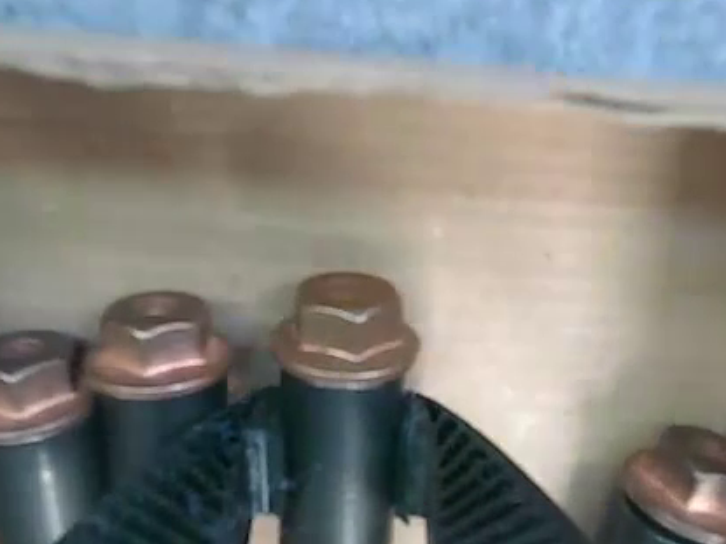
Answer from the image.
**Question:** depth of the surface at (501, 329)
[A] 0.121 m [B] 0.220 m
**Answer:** [A] 0.121 m

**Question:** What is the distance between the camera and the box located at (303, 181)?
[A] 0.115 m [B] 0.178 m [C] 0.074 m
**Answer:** [A] 0.115 m

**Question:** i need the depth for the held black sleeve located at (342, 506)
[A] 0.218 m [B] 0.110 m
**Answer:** [B] 0.110 m

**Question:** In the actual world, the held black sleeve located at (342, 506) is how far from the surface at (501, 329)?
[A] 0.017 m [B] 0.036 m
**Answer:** [B] 0.036 m

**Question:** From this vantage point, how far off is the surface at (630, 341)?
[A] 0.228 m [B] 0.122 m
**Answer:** [B] 0.122 m

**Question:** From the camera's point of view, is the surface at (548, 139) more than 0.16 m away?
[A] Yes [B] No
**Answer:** [B] No

